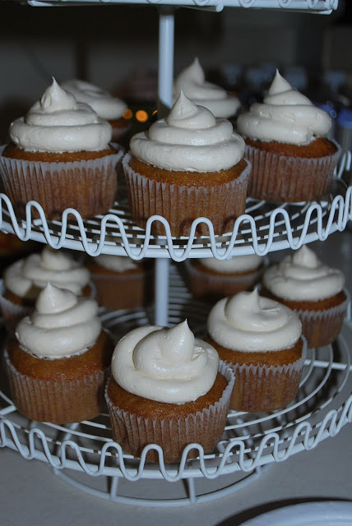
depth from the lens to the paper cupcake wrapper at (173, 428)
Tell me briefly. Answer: About 473 mm.
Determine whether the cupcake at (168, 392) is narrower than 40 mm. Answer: Nope
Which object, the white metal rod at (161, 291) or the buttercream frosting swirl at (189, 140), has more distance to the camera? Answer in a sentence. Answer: I'd go with the white metal rod.
